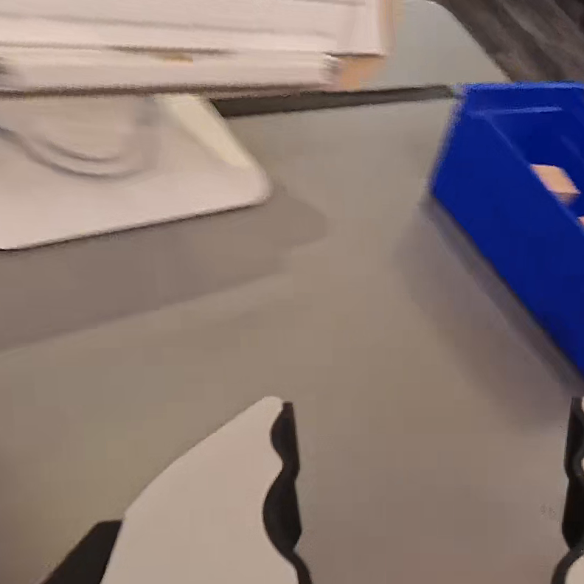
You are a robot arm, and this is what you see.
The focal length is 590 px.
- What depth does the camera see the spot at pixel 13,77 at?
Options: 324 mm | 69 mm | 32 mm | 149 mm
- 324 mm
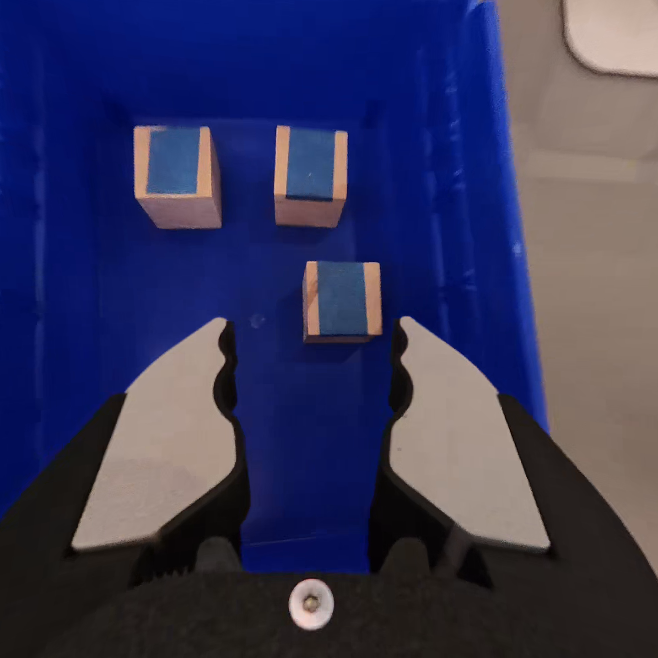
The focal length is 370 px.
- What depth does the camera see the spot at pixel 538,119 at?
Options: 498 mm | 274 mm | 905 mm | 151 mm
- 274 mm
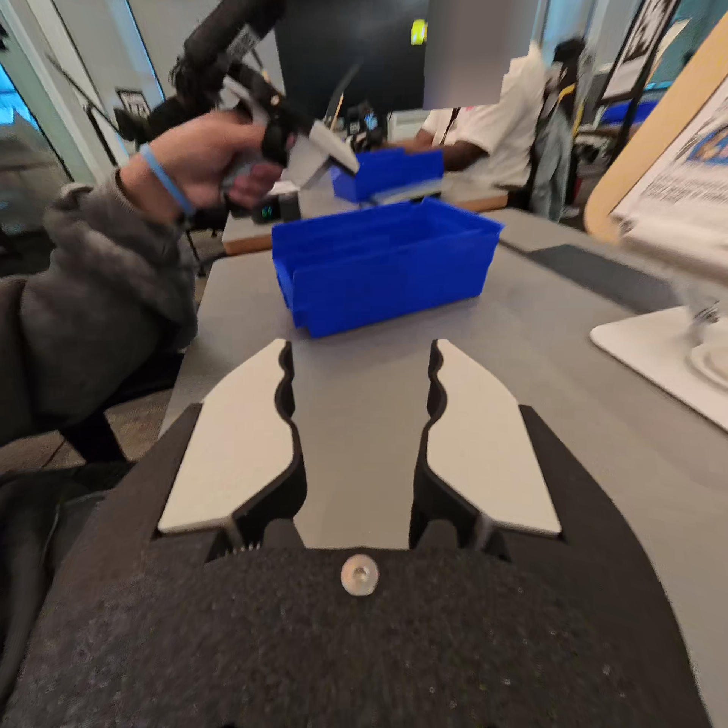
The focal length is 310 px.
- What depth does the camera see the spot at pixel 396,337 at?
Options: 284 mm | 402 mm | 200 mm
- 402 mm
